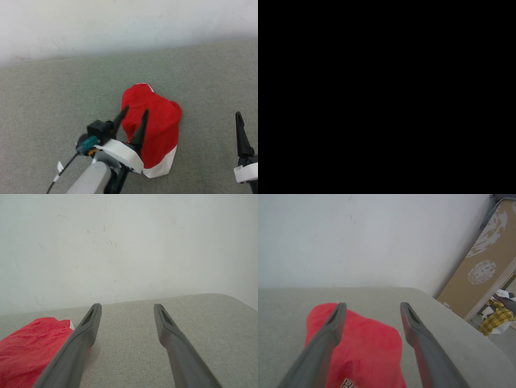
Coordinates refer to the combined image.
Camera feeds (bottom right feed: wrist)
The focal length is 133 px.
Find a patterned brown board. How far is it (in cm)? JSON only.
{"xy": [491, 256], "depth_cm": 76.1}
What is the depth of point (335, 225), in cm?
44.7
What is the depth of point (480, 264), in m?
0.821
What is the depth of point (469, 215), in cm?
75.4
